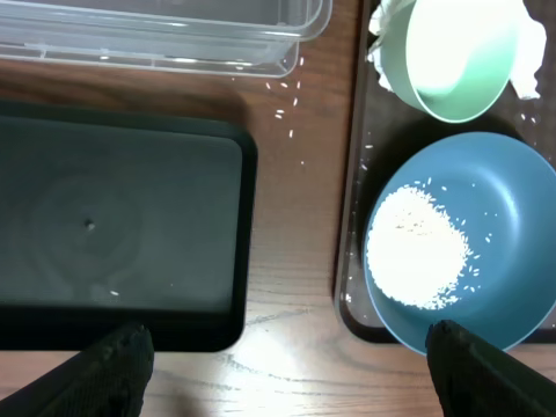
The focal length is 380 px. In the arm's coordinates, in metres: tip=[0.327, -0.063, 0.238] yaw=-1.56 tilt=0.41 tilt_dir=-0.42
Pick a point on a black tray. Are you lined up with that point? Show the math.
Black tray: pixel (87, 207)
Going straight down, the gripper lands at: (237, 225)
Offset right in the picture ≈ -0.123 m
Offset up in the picture ≈ 0.015 m
Picture right, in the arm's axes = (cos(yaw), sin(yaw)) = (cos(-1.56), sin(-1.56)) = (0.011, -1.000)
Picture up, in the arm's axes = (-sin(yaw), cos(yaw)) = (1.000, 0.011)
Move = offset right × picture right + offset up × picture up = -0.123 × (0.011, -1.000) + 0.015 × (1.000, 0.011) = (0.014, 0.123) m
New position = tip + move = (0.327, -0.063) + (0.014, 0.123) = (0.341, 0.060) m
Distance to move = √(0.014² + 0.123²) = 0.124 m
Lined up (within 0.02 m)? 0.124 ≥ 0.02, so no
